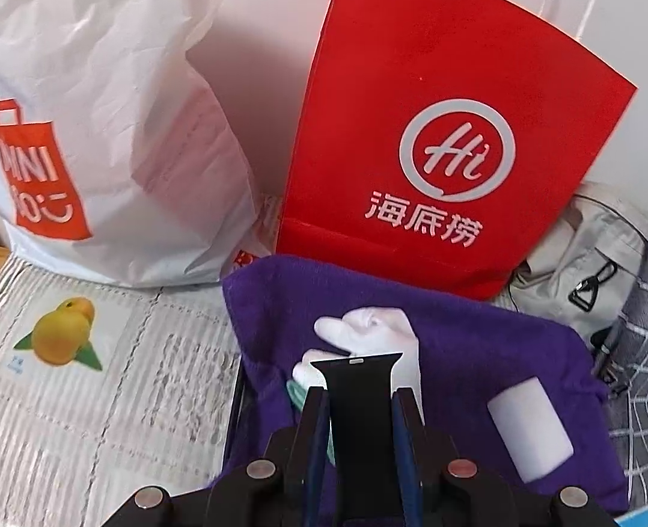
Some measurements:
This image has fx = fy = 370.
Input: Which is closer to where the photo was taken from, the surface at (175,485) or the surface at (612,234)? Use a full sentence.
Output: Looking at the surface at (175,485) and the surface at (612,234), the camera sits closer to the surface at (175,485).
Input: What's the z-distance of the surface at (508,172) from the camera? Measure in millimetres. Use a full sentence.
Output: The photo places the surface at (508,172) at a depth of 247 mm.
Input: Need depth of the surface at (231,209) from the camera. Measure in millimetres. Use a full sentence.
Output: The surface at (231,209) lies at roughly 285 mm from the camera.
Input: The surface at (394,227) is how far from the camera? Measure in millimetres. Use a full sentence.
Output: The distance from the camera to the surface at (394,227) is 297 mm.
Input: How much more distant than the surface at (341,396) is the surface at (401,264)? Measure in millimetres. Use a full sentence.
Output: Seen from the camera, the surface at (401,264) lies further off than the surface at (341,396) by about 207 mm.
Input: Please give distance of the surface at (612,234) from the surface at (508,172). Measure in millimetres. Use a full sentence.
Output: The estimated distance from the surface at (508,172) to the surface at (612,234) is 160 mm.
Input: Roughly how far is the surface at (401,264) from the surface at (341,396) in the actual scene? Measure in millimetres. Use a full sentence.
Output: distance from the surface at (401,264) to the surface at (341,396) is roughly 221 mm
